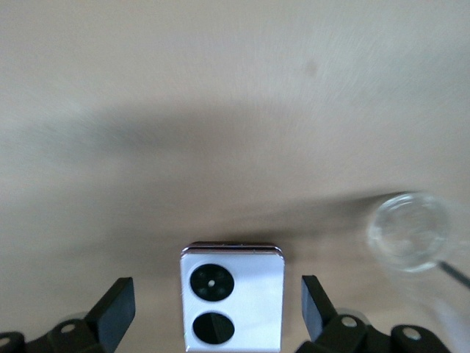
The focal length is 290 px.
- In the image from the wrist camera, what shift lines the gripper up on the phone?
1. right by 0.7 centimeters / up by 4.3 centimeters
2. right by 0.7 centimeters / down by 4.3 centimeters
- 2
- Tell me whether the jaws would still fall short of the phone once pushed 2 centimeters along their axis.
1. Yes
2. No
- 1
